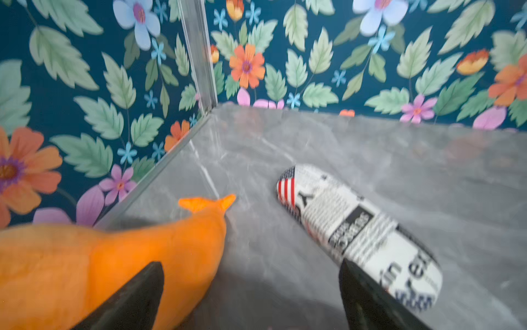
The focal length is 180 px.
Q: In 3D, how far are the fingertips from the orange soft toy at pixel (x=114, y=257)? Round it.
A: 9 centimeters.
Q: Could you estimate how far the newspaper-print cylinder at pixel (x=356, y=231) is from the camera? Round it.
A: 17 centimeters.
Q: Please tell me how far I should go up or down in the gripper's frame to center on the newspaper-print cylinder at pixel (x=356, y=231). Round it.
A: 4 centimeters down.
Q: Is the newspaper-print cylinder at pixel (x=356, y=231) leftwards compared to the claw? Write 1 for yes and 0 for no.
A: 0
